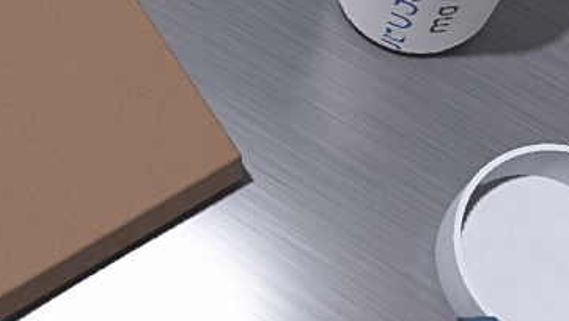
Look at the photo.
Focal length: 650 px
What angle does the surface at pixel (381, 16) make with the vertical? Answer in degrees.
0 degrees
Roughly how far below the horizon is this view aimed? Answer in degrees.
69 degrees
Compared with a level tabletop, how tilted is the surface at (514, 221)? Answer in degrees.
0 degrees
